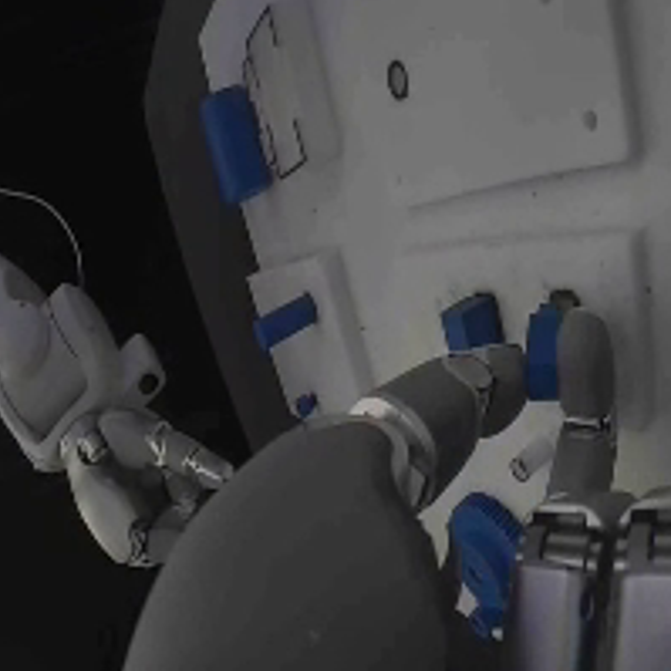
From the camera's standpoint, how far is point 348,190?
24.3 centimetres

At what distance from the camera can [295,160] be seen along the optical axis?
238 mm

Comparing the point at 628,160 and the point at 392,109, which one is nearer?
the point at 628,160

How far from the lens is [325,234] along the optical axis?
281mm

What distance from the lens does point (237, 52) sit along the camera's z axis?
31.7 cm

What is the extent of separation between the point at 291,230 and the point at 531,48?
22.2 cm

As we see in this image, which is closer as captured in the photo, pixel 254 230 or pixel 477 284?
pixel 477 284

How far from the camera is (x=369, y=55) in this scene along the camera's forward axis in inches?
7.18

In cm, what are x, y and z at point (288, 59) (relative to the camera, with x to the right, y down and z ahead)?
(-2.8, -10.9, 22.3)

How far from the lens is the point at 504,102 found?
131mm

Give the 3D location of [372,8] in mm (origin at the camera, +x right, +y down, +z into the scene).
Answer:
(8, -104, 172)

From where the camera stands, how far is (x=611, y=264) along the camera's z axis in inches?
4.40

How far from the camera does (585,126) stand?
109 millimetres

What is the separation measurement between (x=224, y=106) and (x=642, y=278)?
0.892 feet

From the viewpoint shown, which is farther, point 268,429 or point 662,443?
point 268,429

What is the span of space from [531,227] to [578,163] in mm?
33

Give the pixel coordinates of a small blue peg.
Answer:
[544, 345]

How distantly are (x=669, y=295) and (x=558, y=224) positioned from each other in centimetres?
4.1
